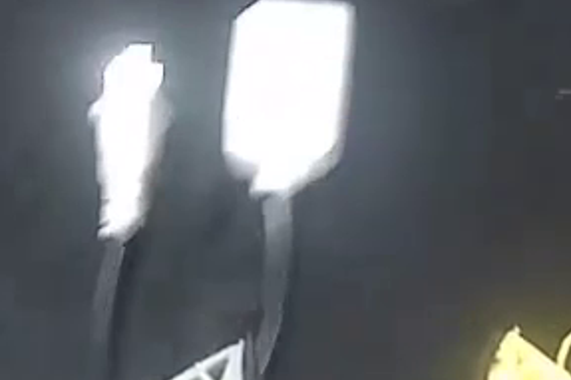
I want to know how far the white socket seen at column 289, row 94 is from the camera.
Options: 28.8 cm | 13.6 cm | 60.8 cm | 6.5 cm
28.8 cm
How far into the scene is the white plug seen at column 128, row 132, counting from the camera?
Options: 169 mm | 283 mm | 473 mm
283 mm
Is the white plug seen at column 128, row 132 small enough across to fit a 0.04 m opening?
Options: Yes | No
Yes
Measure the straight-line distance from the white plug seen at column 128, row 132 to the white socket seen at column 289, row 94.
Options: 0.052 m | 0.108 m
0.052 m
